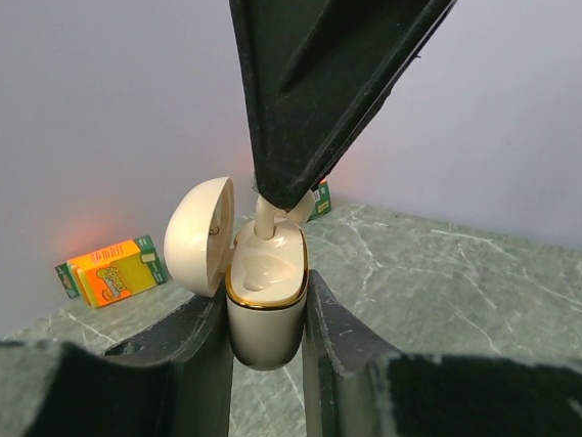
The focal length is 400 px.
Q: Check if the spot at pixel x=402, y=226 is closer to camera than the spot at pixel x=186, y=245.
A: No
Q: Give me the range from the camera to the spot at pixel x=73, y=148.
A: 0.644 metres
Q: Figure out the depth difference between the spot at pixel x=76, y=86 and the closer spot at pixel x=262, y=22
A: 0.517 metres
